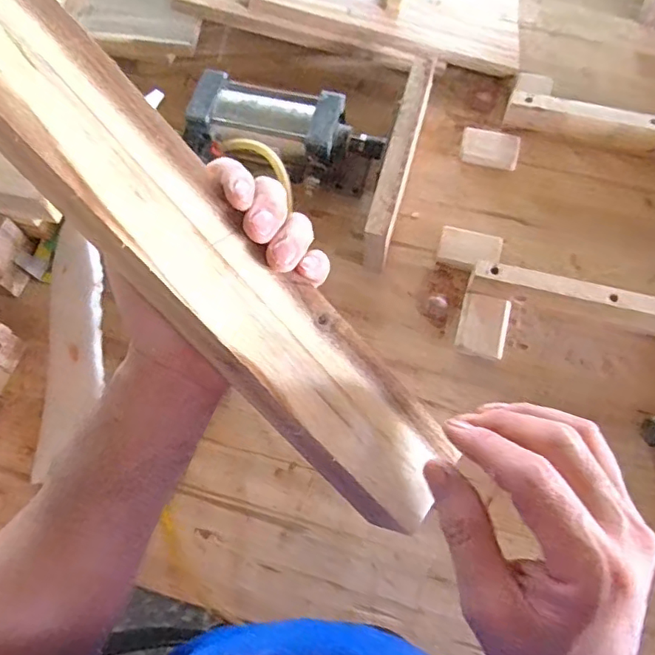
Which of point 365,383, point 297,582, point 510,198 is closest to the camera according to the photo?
point 365,383

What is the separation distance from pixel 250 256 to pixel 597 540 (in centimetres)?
20.5

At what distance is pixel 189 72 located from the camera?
2.452 feet

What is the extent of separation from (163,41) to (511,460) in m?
0.693

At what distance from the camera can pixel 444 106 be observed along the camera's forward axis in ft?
2.380

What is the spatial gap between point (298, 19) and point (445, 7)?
20.2 cm

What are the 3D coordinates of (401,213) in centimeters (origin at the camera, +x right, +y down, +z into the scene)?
(9.0, -13.9, 68.3)

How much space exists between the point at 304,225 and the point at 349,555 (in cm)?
35.1

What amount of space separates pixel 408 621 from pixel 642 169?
1.974 feet

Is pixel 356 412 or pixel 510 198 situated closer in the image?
pixel 356 412

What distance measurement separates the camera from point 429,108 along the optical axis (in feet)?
2.369

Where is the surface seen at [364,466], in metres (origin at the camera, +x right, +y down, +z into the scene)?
(0.020, 0.076, 0.307)

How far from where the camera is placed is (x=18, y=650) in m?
0.299

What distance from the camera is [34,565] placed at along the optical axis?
1.011 ft

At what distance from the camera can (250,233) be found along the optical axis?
0.952 feet

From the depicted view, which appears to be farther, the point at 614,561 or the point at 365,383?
the point at 365,383

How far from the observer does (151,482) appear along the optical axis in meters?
0.325

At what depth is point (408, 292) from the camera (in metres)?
0.640

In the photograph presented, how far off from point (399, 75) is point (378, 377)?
54.2 cm

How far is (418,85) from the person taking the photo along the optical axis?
2.149ft

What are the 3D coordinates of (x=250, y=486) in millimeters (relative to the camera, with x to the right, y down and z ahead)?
(-77, 159, 560)

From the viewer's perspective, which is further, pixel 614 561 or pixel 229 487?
pixel 229 487

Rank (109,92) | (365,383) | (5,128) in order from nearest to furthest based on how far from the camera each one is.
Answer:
(5,128) < (109,92) < (365,383)
